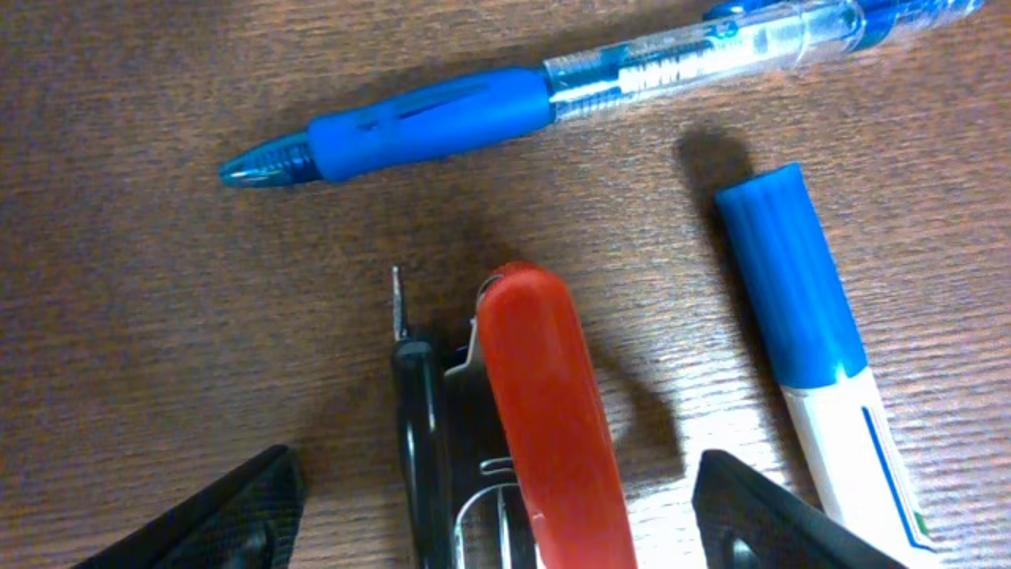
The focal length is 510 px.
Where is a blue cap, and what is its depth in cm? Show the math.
Pixel: (770, 218)
Edge pixels: (757, 177), (827, 384)
Apparent size = sqrt((827 - 757)^2 + (384 - 177)^2) = 219 px
Actual size: about 3.8 cm
Depth = focal length * actual size / apparent size = 510 * 3.8 / 219 = 8.8 cm
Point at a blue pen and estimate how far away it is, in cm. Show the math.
Pixel: (755, 37)
Edge pixels: (591, 49), (606, 108)
Apparent size = sqrt((606 - 591)^2 + (108 - 49)^2) = 61 px
Actual size: about 1.0 cm
Depth = focal length * actual size / apparent size = 510 * 1.0 / 61 = 8.4 cm
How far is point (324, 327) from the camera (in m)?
0.10
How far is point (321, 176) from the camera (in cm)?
8.8
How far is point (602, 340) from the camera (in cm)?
10.0
